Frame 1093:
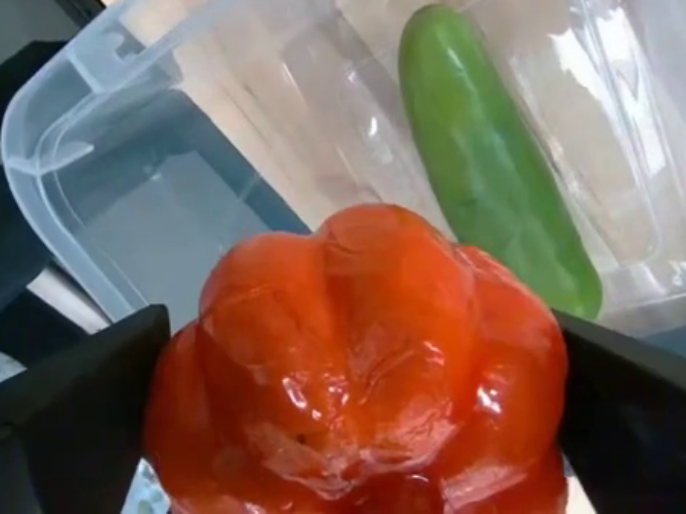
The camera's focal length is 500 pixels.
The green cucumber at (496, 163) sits 22.2 cm from the camera.
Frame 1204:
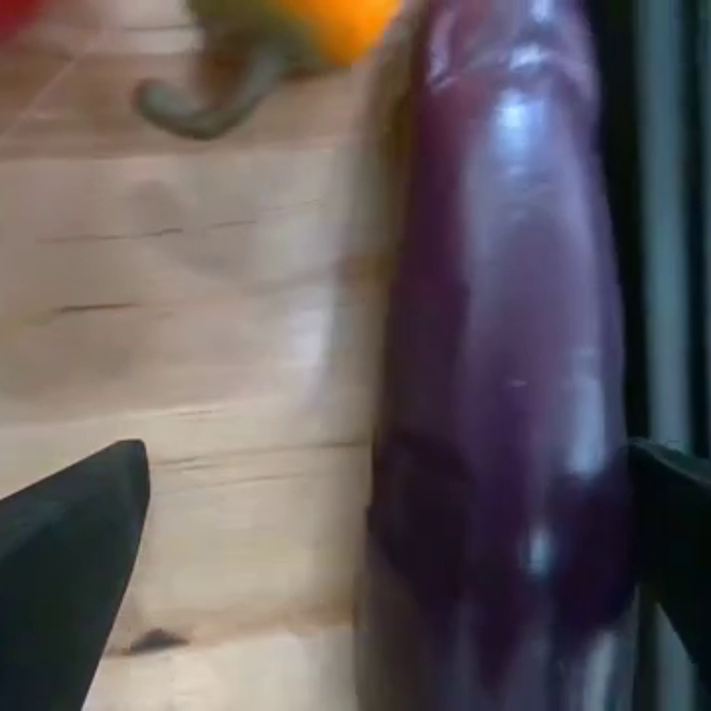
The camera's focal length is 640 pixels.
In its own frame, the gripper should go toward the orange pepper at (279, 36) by 1.8 cm left and 6.7 cm up.
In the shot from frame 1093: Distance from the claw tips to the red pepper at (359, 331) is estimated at 3.7 cm.
